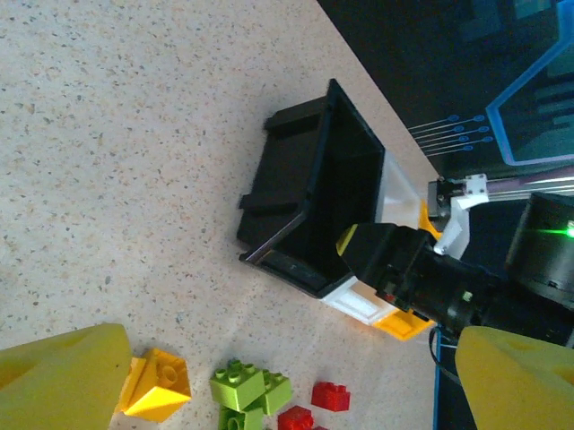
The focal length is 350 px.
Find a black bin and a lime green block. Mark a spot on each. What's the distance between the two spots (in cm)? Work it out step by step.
Black bin: at (339, 176), depth: about 39.9 cm
Lime green block: at (238, 384), depth: about 27.1 cm
Difference in the image plane: about 20.1 cm
Depth difference = 39.9 - 27.1 = 12.8 cm
Total distance = sqrt(difference in the image plane^2 + depth difference^2) = sqrt(20.1^2 + 12.8^2) = 23.8 cm
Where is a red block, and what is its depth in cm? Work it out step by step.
Position in the image: (329, 396)
Edges: (312, 392), (349, 400)
Size in pixels = sqrt((349 - 312)^2 + (400 - 392)^2) = 38 px
Actual size: about 4.3 cm
Depth = focal length * actual size / size in pixels = 350 * 4.3 / 38 = 39.6 cm
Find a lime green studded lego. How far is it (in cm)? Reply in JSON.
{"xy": [254, 412], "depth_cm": 28.0}
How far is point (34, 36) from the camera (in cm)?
20.7
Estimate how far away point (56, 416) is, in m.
0.07
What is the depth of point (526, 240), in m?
0.23
